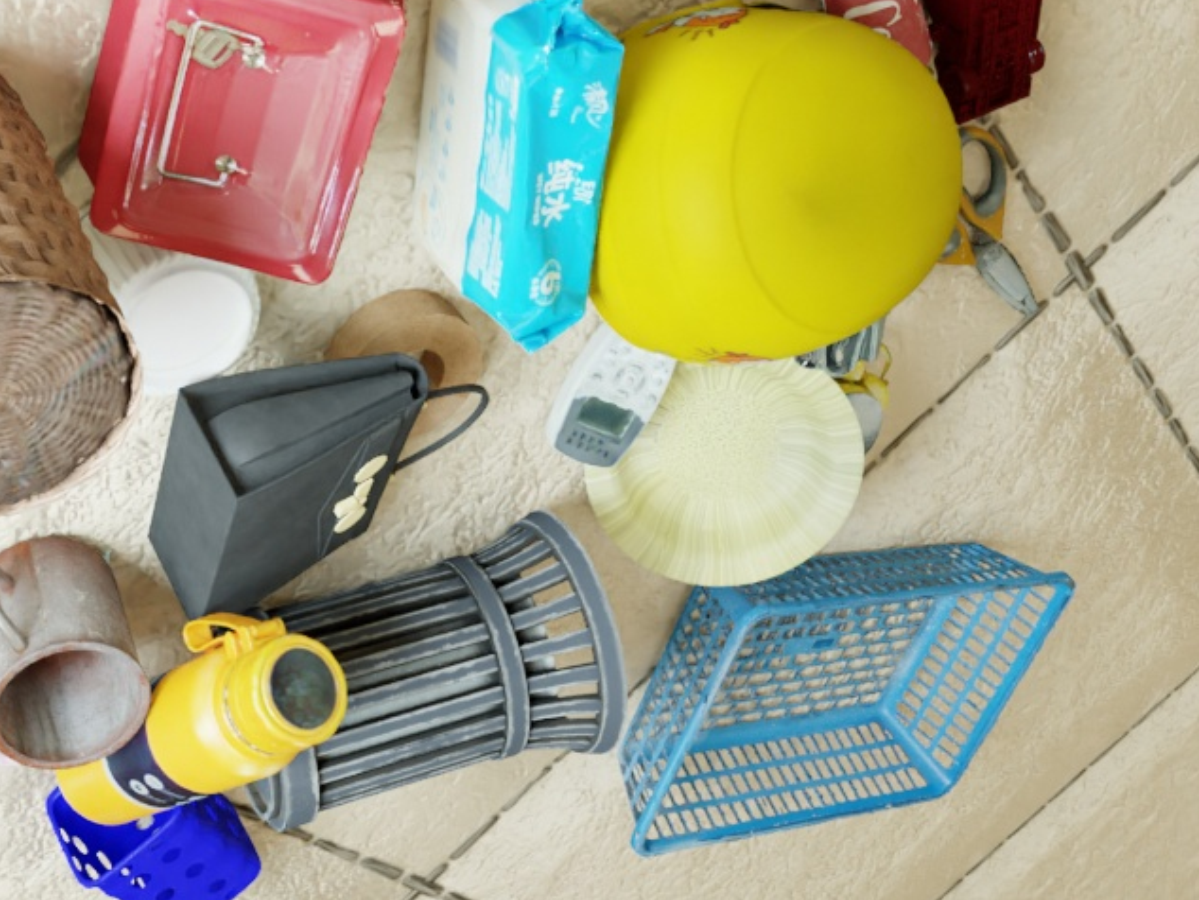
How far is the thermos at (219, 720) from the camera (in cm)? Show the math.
Opposite edges: (71, 808), (320, 641)
Actual size parallel to the image plane: about 17.3 cm
Apparent size = sqrt((320 - 71)^2 + (808 - 641)^2) = 300 px
Focal length: about 1740 px
Distance from the camera = focal length * actual size / apparent size = 1740 * 17.3 / 300 = 100.3 cm
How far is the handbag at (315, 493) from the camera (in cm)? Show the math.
Opposite edges: (177, 598), (485, 390)
Actual size parallel to the image plane: about 21.5 cm
Apparent size = sqrt((485 - 177)^2 + (598 - 390)^2) = 372 px
Distance from the camera = focal length * actual size / apparent size = 1740 * 21.5 / 372 = 100.6 cm
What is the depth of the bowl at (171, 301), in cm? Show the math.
Opposite edges: (86, 208), (151, 396)
Actual size parallel to the image plane: about 10.4 cm
Apparent size = sqrt((151 - 86)^2 + (396 - 208)^2) = 199 px
Distance from the camera = focal length * actual size / apparent size = 1740 * 10.4 / 199 = 90.9 cm
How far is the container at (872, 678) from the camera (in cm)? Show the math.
Opposite edges: (627, 724), (1043, 643)
Actual size parallel to the image plane: about 34.5 cm
Apparent size = sqrt((1043 - 627)^2 + (724 - 643)^2) = 424 px
Distance from the camera = focal length * actual size / apparent size = 1740 * 34.5 / 424 = 141.6 cm
